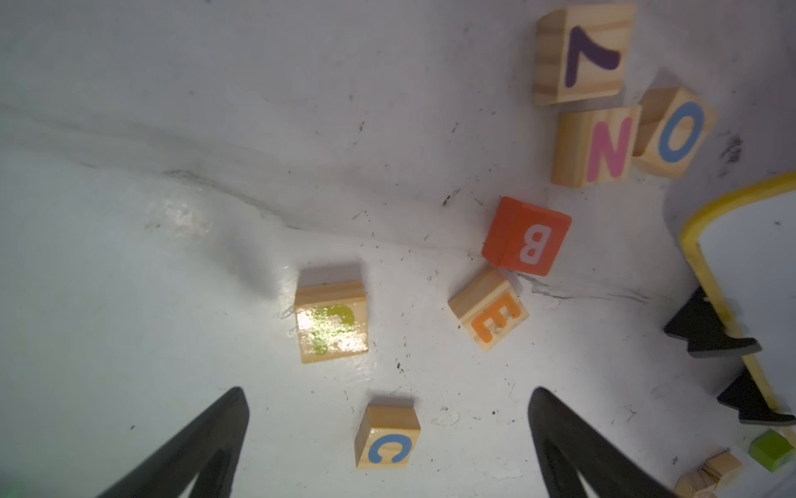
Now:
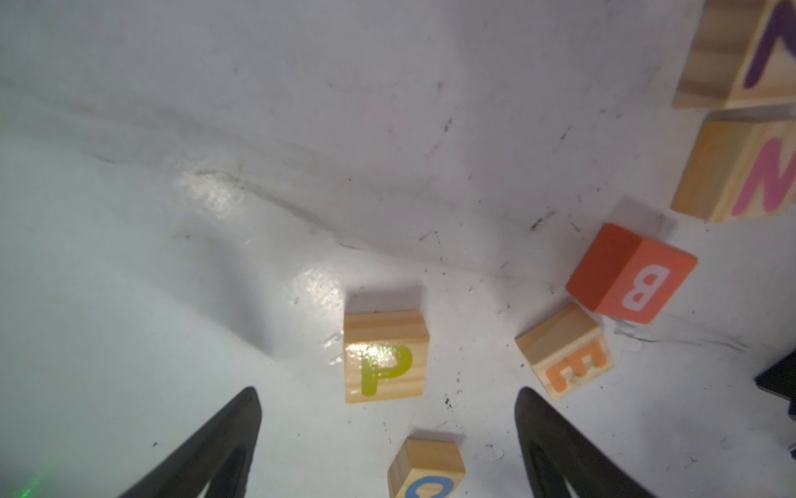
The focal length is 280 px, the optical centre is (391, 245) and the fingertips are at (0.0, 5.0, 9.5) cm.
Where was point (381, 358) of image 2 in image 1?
[329, 321]
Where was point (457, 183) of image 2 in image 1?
[376, 171]
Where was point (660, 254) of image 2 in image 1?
[540, 216]
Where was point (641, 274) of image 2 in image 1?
[528, 233]
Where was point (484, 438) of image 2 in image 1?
[438, 401]
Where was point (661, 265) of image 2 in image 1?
[543, 225]
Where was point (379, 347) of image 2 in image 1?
[326, 312]
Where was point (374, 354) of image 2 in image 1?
[322, 319]
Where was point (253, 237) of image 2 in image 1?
[213, 224]
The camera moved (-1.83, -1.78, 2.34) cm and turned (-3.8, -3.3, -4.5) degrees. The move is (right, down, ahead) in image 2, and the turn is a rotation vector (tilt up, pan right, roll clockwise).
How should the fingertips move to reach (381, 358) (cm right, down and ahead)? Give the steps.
Match in image 1: (329, 321)
Lens distortion: small
Without the rotation = (329, 321) rotated by (3.8, 3.3, 4.5) degrees = (342, 296)
Shift in y = 296 − 358 = -62 px
Pixels from centre = 296 − 245 = 51 px
Depth = (focal length × move down − pixels from centre × move ahead) / shift = (280 × (-1.78) − 51 × 2.34) / (-62) = (-498.4 − 119.34) / (-62) = -617.74 / (-62) = 10.0 cm
Right of the camera ≈ -0.4 cm
Down from the camera ≈ 3.7 cm
Offset = (right, down, depth) − fingertips = (-0.4, 3.7, 10.0) − (0.0, 5.0, 9.5) = (-0.4, -1.3, 0.5) cm
Would the fingertips close on that exact spot? maybe
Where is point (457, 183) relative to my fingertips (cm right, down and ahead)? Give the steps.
Match in image 1: (376, 171)
Lens distortion: small
Without the rotation = (376, 171) rotated by (3.8, 3.3, 4.5) degrees = (399, 150)
Shift in x = 399 − 457 = -58 px
Pixels from centre = 399 − 391 = 8 px
Depth = (focal length × move right − pixels from centre × move ahead) / shift = (280 × (-1.83) − 8 × 2.34) / (-58) = (-512.4 − 18.72) / (-58) = -531.12 / (-58) = 9.2 cm
Right of the camera = (x − centre x) × depth / focal length = (457 − 391) × 9.2 / 280 = 2.2 cm
Down from the camera = (y − centre y) × depth / focal length = (183 − 245) × 9.2 / 280 = -2.0 cm
Offset = (right, down, depth) − fingertips = (2.2, -2.0, 9.2) − (0.0, 5.0, 9.5) = (2.2, -7.0, -0.3) cm
Would the fingertips close on that exact spot? no
